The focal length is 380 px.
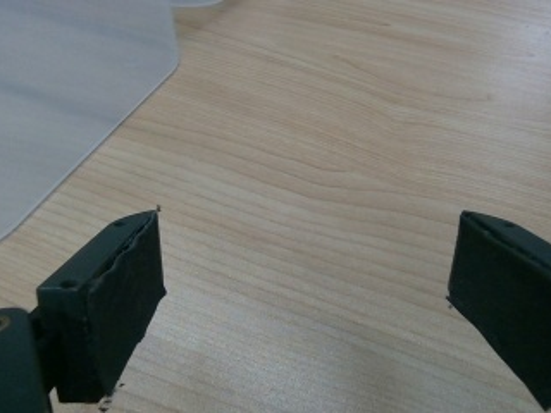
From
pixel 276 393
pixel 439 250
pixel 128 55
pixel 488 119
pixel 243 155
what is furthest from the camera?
pixel 128 55

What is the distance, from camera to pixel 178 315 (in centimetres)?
13.2

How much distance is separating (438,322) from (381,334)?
22 mm

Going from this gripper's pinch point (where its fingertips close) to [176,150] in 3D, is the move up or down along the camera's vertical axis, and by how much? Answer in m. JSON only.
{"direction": "up", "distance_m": 0.034}

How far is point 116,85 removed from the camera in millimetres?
209

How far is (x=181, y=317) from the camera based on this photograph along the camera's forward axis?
132mm

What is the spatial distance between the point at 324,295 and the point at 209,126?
10.5 centimetres

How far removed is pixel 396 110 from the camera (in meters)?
0.204

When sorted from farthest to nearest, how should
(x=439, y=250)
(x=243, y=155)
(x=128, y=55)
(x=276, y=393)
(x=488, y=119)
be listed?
(x=128, y=55) > (x=488, y=119) > (x=243, y=155) > (x=439, y=250) > (x=276, y=393)

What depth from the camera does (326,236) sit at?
0.154m

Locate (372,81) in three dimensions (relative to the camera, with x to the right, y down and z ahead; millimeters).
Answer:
(57, -73, 220)

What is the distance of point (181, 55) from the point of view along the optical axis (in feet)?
0.755

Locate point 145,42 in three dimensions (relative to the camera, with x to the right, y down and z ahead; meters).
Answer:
(-0.082, -0.104, 0.235)

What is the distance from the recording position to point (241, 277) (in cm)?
14.2

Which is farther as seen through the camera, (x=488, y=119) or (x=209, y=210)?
(x=488, y=119)

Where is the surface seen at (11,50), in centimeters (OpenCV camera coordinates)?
(-16.1, -9.5, 22.5)

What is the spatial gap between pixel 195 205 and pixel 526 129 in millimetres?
176

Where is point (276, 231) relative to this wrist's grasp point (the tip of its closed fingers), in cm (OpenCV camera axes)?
(-0.8, 0.4, 4.2)

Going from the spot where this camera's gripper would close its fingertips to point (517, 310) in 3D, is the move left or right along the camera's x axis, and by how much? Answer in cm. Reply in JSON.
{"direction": "right", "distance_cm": 4.1}

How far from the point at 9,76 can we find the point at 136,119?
8.6 centimetres

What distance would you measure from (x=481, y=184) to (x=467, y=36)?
0.450 ft

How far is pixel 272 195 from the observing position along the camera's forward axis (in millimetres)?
166

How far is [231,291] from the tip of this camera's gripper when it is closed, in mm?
43

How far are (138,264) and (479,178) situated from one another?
0.160m

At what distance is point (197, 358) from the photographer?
123 mm

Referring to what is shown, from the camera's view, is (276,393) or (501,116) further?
(501,116)

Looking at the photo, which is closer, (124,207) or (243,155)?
(124,207)
